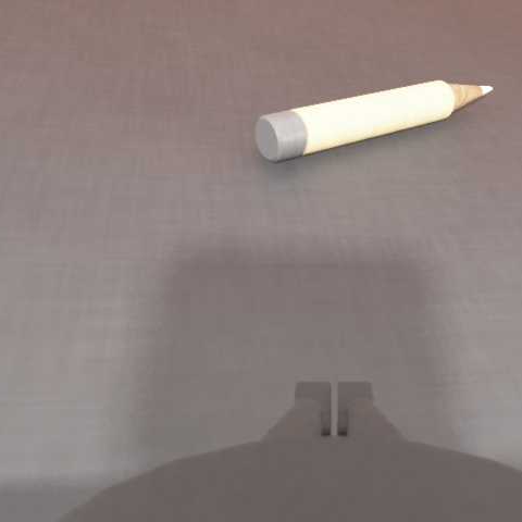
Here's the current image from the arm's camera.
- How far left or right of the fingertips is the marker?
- Right by 0.9 cm.
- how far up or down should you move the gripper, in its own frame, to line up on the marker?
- Up by 4.6 cm.
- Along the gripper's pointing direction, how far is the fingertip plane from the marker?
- Roughly 11.9 cm.
